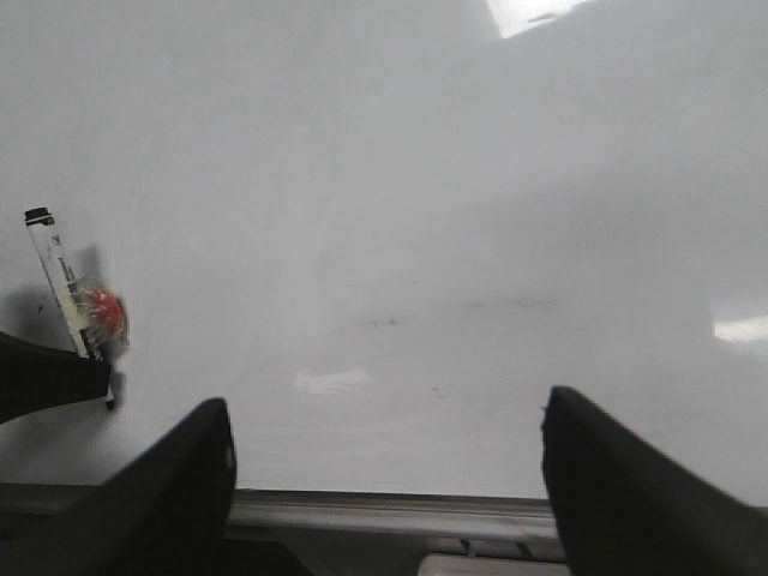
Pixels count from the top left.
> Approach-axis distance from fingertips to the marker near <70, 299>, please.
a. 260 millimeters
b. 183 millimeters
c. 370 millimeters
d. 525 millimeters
a.
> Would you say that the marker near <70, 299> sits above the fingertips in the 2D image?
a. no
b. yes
b.
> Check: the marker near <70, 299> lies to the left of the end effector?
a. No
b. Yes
b.
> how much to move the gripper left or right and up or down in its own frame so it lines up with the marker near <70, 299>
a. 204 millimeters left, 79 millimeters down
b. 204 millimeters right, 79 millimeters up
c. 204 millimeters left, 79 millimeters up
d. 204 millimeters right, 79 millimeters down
a.
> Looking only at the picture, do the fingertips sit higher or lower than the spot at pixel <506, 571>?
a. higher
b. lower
a.
